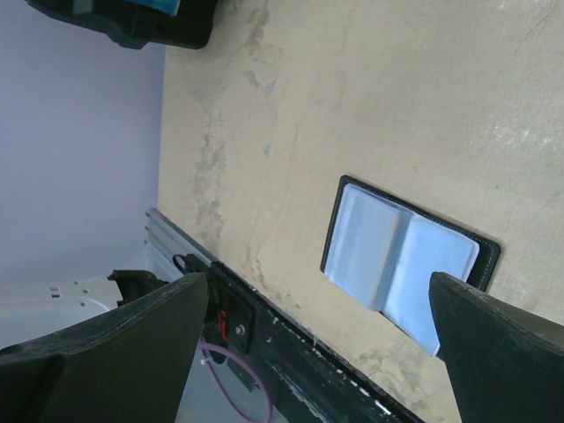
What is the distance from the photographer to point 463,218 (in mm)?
271

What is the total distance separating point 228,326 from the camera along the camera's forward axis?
544 mm

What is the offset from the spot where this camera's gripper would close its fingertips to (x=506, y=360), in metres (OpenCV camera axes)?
(0.038, 0.006, -0.066)

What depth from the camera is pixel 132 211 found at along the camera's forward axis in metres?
0.769

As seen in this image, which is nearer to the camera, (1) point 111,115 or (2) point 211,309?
(2) point 211,309

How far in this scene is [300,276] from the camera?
1.404 ft

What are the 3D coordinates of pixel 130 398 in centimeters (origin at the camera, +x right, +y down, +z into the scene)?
(-3.5, 4.4, 9.2)

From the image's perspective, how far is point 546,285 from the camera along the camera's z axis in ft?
0.746

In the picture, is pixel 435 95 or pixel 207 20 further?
pixel 207 20

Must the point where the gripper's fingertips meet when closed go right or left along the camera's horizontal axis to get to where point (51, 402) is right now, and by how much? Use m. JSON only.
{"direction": "left", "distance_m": 0.051}

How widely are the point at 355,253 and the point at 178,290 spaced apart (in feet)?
0.795

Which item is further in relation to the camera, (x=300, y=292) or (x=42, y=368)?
(x=300, y=292)

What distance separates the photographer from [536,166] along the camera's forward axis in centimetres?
22.9

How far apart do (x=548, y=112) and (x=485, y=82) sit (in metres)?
0.048

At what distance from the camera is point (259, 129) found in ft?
1.554

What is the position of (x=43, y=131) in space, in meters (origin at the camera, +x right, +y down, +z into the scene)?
(-0.376, -0.126, 0.644)

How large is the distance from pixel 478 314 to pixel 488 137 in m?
0.197

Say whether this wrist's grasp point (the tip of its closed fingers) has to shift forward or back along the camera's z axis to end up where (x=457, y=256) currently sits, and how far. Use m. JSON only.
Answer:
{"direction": "forward", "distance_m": 0.116}

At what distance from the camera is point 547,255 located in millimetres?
226

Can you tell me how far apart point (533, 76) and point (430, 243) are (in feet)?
0.435

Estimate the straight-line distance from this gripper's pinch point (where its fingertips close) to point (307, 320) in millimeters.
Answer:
292

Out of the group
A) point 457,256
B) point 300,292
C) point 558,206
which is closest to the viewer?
point 558,206

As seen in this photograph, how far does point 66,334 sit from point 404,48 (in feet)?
1.005

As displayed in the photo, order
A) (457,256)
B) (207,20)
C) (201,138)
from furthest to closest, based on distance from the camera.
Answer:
(201,138)
(207,20)
(457,256)

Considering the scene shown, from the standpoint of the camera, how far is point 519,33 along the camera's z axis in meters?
0.233

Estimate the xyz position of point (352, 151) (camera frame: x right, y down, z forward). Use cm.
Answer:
(6.6, -5.7, 35.5)

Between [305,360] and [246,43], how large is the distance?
38.9 centimetres
